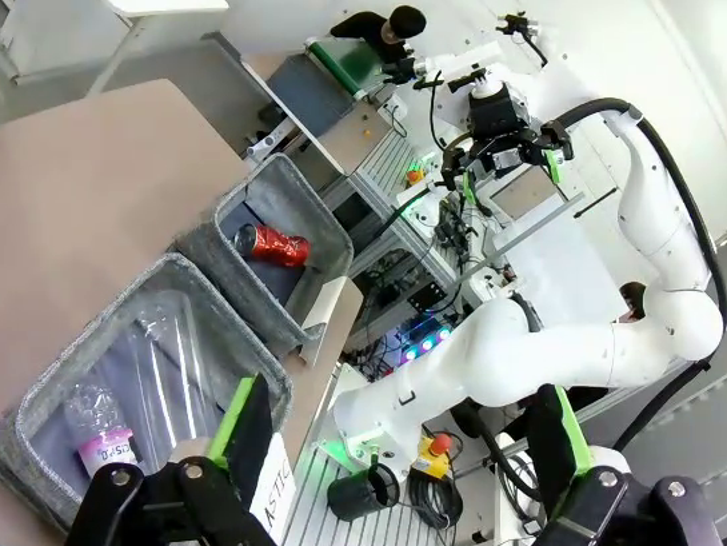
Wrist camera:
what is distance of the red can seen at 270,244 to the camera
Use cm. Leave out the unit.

75.3

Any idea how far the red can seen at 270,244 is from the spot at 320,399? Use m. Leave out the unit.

0.253

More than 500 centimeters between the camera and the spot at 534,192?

No

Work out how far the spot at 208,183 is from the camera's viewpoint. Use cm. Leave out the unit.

79.5

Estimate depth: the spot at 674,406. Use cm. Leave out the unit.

240.2

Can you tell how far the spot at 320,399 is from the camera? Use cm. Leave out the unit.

70.8

